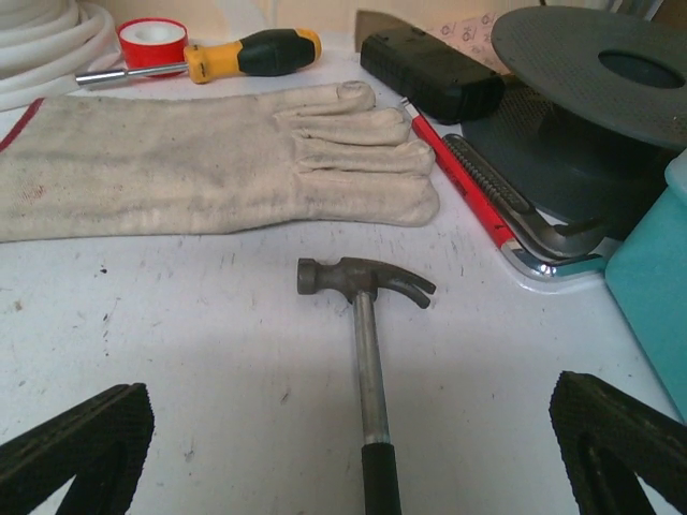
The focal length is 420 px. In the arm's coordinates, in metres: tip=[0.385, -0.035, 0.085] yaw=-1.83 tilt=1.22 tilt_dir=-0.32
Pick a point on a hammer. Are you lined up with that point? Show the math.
Hammer: pixel (356, 278)
Going straight down, the gripper lands at: (317, 485)
Gap right in the picture ≈ 0.014 m
Gap up in the picture ≈ 0.084 m
Picture right, in the arm's axes = (cos(yaw), sin(yaw)) = (cos(-1.83), sin(-1.83)) = (-0.256, -0.967)
Picture up, in the arm's axes = (-sin(yaw), cos(yaw)) = (0.967, -0.256)
Move = gap right · picture right + gap up · picture up = 0.014 · (-0.256, -0.967) + 0.084 · (0.967, -0.256) = (0.078, -0.035) m
New position = tip + move = (0.385, -0.035) + (0.078, -0.035) = (0.463, -0.070) m
Distance to move = √(0.078² + (-0.035)²) = 0.085 m
Lined up (within 0.02 m)? 0.085 ≥ 0.02, so no
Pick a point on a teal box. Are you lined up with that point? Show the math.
Teal box: pixel (647, 268)
Going straight down, the gripper lands at: (317, 485)
Gap right in the picture ≈ 0.150 m
Gap up in the picture ≈ 0.089 m
Picture right, in the arm's axes = (cos(yaw), sin(yaw)) = (cos(-1.83), sin(-1.83)) = (-0.256, -0.967)
Picture up, in the arm's axes = (-sin(yaw), cos(yaw)) = (0.967, -0.256)
Move = gap right · picture right + gap up · picture up = 0.150 · (-0.256, -0.967) + 0.089 · (0.967, -0.256) = (0.048, -0.168) m
New position = tip + move = (0.385, -0.035) + (0.048, -0.168) = (0.433, -0.203) m
Distance to move = √(0.048² + (-0.168)²) = 0.175 m
Lined up (within 0.02 m)? 0.175 ≥ 0.02, so no
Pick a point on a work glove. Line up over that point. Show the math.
Work glove: pixel (97, 166)
Going straight down, the gripper lands at: (317, 485)
Gap right in the picture ≈ -0.126 m
Gap up in the picture ≈ 0.144 m
Picture right, in the arm's axes = (cos(yaw), sin(yaw)) = (cos(-1.83), sin(-1.83)) = (-0.256, -0.967)
Picture up, in the arm's axes = (-sin(yaw), cos(yaw)) = (0.967, -0.256)
Move = gap right · picture right + gap up · picture up = -0.126 · (-0.256, -0.967) + 0.144 · (0.967, -0.256) = (0.172, 0.085) m
New position = tip + move = (0.385, -0.035) + (0.172, 0.085) = (0.557, 0.050) m
Distance to move = √(0.172² + 0.085²) = 0.192 m
Lined up before the move (within 0.02 m)? 0.192 ≥ 0.02, so no
